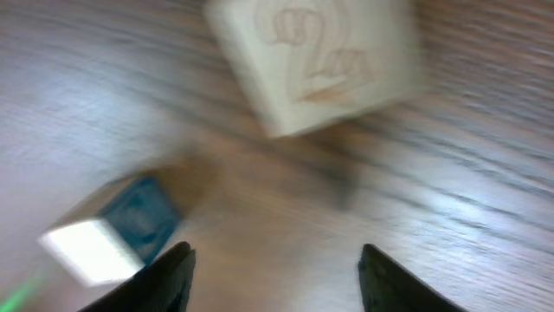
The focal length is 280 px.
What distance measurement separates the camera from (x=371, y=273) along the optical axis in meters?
0.08

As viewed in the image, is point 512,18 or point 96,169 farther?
point 96,169

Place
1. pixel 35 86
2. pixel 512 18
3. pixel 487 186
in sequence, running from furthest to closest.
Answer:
1. pixel 35 86
2. pixel 487 186
3. pixel 512 18

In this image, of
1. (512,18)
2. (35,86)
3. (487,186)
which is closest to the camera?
(512,18)

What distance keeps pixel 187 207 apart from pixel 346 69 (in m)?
0.09

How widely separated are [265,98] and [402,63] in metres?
0.04

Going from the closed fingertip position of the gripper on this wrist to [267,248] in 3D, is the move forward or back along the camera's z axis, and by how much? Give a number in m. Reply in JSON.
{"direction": "forward", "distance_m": 0.032}

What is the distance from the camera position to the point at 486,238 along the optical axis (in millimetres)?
100

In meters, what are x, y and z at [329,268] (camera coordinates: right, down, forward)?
(0.024, 0.050, 0.124)

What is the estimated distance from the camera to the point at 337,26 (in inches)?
3.05

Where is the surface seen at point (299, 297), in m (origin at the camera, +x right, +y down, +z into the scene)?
(0.013, 0.071, 0.139)

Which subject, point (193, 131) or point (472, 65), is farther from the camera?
point (193, 131)

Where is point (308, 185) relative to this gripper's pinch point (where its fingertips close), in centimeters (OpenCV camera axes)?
(1.3, -2.4, 1.1)

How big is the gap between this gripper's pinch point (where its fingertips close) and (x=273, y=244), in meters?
0.03

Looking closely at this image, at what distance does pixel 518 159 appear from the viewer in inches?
3.30

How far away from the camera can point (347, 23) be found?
77 mm

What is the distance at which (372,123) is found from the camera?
89mm

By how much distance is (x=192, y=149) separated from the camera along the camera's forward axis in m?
0.11

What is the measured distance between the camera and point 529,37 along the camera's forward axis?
6.9 centimetres

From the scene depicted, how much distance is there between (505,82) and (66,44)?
140mm

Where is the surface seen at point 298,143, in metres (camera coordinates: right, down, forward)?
(0.008, -0.004, 0.098)

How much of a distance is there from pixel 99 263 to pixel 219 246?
49mm

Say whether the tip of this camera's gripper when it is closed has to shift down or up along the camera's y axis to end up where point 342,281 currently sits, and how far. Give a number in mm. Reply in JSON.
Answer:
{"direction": "down", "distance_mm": 22}

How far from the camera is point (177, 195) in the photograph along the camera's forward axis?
0.12 m

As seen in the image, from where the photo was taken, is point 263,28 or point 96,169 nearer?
point 263,28

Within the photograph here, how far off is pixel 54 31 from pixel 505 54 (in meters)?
0.14

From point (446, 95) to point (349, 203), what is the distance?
1.90 inches
